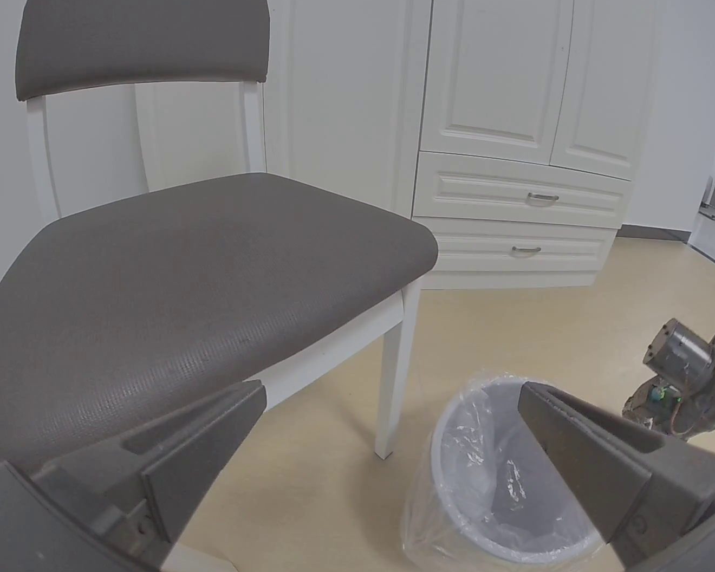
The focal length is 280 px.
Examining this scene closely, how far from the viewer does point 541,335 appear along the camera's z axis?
28.45 inches

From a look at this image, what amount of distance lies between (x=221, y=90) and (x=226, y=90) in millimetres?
13

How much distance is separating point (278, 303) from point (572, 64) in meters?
0.915

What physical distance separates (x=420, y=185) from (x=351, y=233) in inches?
21.69

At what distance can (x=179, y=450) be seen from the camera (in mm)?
58

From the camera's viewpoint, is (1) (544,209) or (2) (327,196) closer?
(2) (327,196)

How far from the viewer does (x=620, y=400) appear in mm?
504

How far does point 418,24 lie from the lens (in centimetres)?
47.4

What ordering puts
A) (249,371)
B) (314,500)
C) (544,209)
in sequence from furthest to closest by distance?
(544,209) > (314,500) > (249,371)

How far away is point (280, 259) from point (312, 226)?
6.2cm

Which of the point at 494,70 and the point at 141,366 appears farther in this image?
the point at 494,70

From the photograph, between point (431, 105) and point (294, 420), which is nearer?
point (294, 420)

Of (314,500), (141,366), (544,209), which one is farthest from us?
(544,209)

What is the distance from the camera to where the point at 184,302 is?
0.495ft

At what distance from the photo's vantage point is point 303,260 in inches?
7.70

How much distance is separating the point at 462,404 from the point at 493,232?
2.064 feet

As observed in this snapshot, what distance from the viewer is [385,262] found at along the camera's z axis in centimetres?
20.0

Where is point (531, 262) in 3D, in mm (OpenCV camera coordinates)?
(587, -67, 844)

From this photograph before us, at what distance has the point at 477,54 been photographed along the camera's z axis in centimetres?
50.4

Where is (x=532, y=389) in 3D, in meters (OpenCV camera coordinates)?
(0.057, 0.036, 0.081)

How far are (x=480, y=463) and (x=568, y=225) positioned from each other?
805 mm

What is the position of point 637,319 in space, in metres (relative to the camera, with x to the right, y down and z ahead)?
(0.999, 0.157, 0.729)

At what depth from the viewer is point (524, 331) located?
0.742 m
